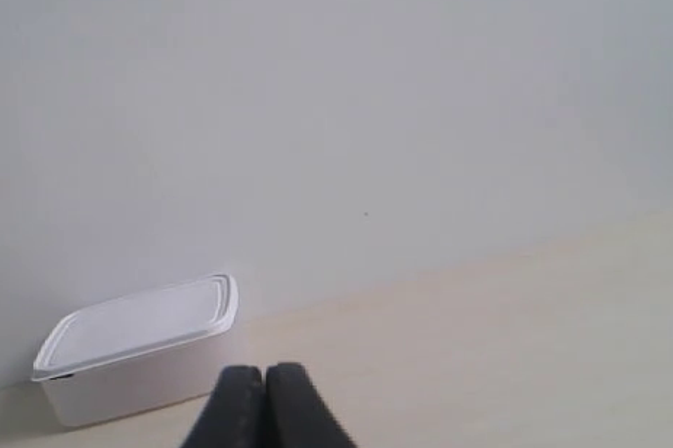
Q: For a two-finger grasp, how wide is the white container located at (153, 348)? Measure in centimeters. Roughly is fine. Leave out the unit.
A: 18
